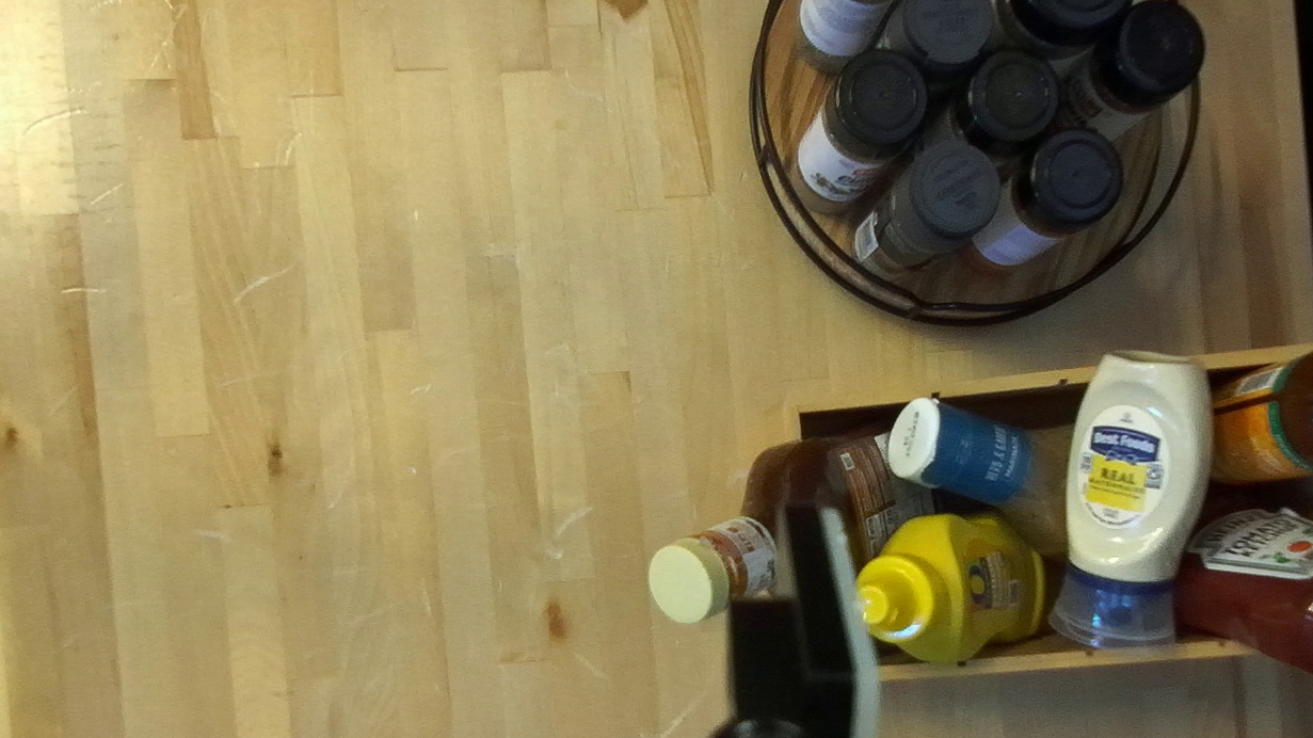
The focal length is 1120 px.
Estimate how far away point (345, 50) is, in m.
0.607
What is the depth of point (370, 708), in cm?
60.8
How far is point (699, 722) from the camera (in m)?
0.627
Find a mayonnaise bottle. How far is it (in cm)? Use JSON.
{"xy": [1142, 421], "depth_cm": 50.9}
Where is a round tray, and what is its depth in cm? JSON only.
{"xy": [950, 293], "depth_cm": 61.8}
